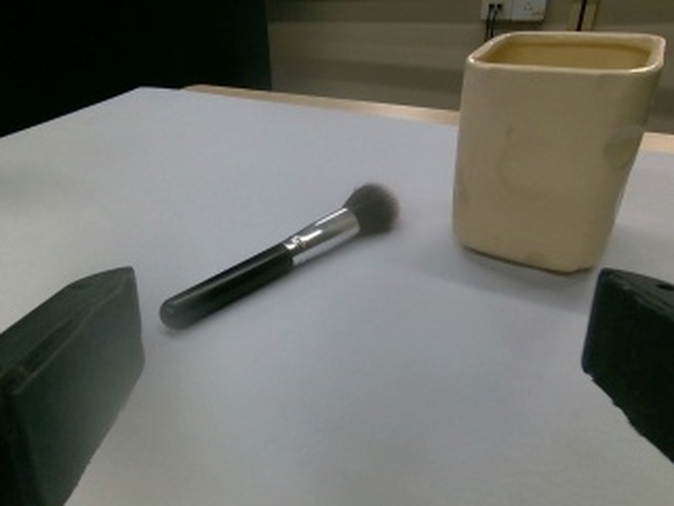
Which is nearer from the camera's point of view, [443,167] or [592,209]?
[592,209]

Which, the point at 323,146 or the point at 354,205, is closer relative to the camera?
the point at 354,205

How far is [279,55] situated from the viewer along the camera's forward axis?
5.848 feet

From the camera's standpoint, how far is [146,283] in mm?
274

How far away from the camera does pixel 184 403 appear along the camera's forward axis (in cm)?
19.9

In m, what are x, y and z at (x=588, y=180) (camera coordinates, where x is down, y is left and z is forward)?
(-0.034, -0.116, 0.215)

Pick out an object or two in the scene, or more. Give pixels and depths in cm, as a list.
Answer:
- larger powder brush (281,258): 26.4 cm
- cream square cup (554,148): 21.4 cm

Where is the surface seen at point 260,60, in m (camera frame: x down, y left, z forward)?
(-0.606, 0.243, 1.425)

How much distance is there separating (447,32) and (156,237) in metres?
1.394

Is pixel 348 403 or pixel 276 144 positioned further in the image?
pixel 276 144

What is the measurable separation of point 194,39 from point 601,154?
1.377 m

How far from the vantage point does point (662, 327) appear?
7.4 cm

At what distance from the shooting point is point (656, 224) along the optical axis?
0.958 ft

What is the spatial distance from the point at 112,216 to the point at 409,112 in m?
0.354

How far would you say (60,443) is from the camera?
0.061 metres

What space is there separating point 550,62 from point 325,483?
252 mm

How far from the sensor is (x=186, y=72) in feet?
4.468

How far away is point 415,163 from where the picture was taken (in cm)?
38.6
